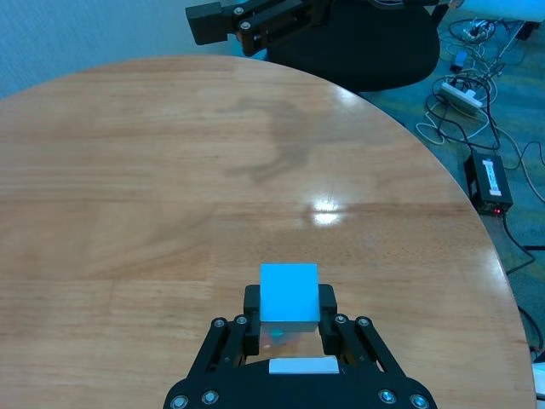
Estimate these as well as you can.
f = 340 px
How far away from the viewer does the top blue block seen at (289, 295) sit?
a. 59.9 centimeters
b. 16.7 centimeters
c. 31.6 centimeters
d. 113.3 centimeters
b.
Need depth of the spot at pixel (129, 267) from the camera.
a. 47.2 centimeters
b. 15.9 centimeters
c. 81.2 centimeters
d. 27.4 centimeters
d.
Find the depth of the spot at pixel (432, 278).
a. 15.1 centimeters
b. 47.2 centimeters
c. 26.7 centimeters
c.
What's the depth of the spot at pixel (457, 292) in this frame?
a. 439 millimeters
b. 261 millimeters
b.
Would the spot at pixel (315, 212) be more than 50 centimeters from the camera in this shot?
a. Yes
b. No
b.
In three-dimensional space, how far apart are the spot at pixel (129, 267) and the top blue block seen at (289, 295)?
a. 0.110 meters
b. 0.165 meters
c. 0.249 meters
b.
